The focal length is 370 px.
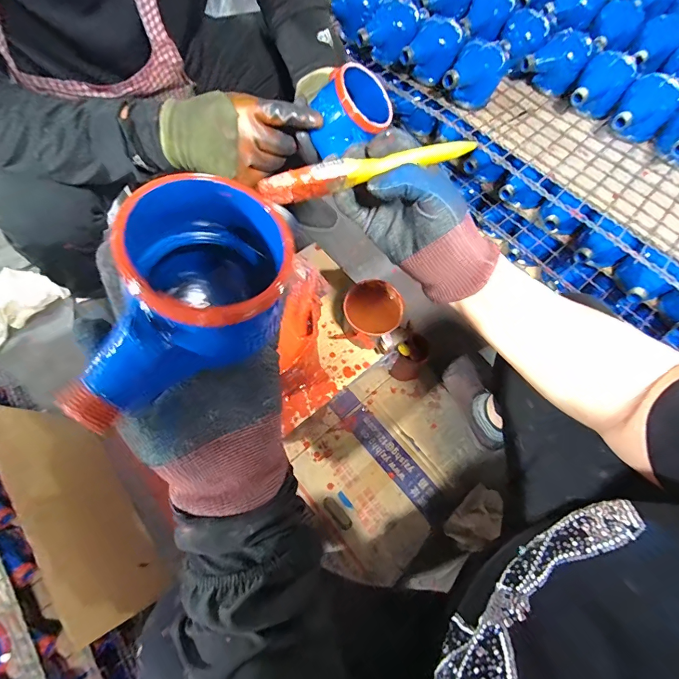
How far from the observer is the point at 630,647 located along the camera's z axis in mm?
177

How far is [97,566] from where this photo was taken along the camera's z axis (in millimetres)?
546

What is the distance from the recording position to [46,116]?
411 mm

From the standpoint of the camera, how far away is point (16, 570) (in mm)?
476

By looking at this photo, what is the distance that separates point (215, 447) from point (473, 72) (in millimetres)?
729

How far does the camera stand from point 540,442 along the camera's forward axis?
1.395 feet

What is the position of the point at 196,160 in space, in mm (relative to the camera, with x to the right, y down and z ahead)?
(-172, -216, 449)

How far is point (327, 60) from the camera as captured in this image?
1.828 feet

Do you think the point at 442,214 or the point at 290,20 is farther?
the point at 290,20

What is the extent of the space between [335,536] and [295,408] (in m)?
0.31

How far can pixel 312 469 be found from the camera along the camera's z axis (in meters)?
0.77

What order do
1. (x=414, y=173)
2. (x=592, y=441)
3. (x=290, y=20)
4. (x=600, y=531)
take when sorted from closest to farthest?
(x=600, y=531) → (x=414, y=173) → (x=592, y=441) → (x=290, y=20)

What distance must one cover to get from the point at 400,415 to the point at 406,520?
20.6 centimetres

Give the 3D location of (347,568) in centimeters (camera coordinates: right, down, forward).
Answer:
(1.6, 42.8, 69.6)

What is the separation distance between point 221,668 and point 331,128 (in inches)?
19.41

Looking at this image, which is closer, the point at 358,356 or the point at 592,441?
the point at 592,441

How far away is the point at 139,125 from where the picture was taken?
16.87 inches

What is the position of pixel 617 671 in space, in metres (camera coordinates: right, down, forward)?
(0.128, 0.154, 0.172)

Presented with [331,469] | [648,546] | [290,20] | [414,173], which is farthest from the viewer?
[331,469]

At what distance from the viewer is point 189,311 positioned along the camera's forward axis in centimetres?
16.1

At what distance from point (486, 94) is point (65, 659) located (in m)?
1.06

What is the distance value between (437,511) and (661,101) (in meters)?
0.83

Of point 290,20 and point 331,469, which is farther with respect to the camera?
point 331,469
